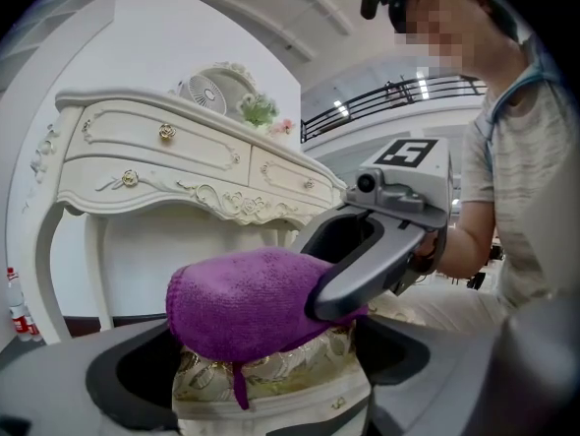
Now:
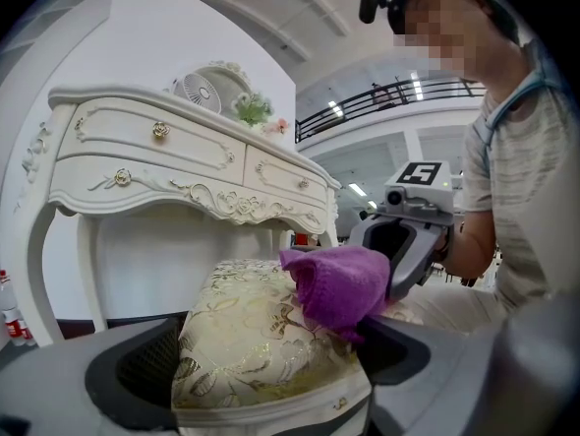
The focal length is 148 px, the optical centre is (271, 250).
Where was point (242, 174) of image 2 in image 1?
[247, 175]
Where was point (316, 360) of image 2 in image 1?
[313, 358]
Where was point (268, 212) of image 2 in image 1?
[274, 212]
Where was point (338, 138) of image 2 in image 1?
[344, 138]
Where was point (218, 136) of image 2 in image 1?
[223, 137]
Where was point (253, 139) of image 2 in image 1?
[257, 140]
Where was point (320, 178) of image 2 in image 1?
[326, 178]
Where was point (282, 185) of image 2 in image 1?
[287, 185]
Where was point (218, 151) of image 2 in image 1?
[224, 152]
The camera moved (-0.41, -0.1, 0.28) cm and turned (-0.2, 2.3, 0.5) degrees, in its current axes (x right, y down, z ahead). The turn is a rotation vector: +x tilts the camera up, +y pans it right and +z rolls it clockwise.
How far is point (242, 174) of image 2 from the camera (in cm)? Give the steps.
Match in image 1: (247, 175)
Lens distortion: small
Without the rotation = (247, 175) rotated by (0.2, -2.3, -0.5) degrees = (240, 174)
Disparity in x = 240 - 242 = -2 px, too small to triangulate
Depth ~ 33.9 cm
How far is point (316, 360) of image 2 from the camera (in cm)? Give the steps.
Match in image 1: (313, 358)
Lens distortion: too large to triangulate
Depth ~ 8.1 cm
